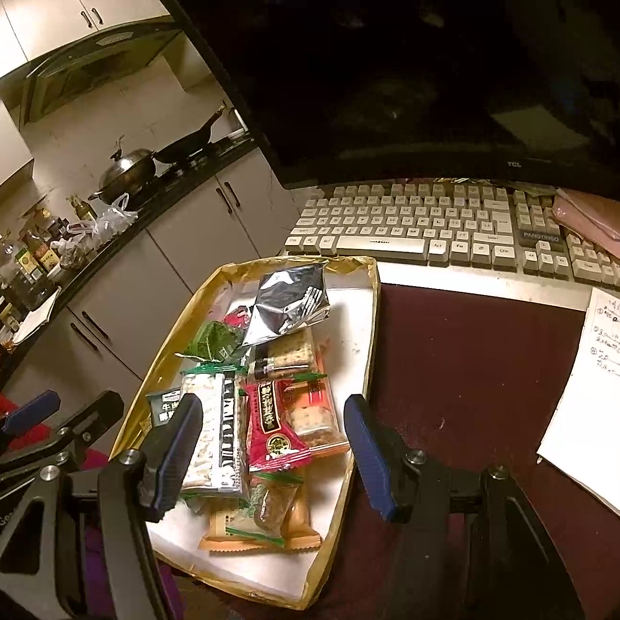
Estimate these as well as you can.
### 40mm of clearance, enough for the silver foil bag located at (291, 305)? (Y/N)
N.

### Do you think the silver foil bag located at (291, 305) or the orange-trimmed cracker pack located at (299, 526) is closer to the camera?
orange-trimmed cracker pack

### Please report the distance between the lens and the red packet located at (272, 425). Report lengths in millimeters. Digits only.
155

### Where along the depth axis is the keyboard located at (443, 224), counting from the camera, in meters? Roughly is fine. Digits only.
0.26

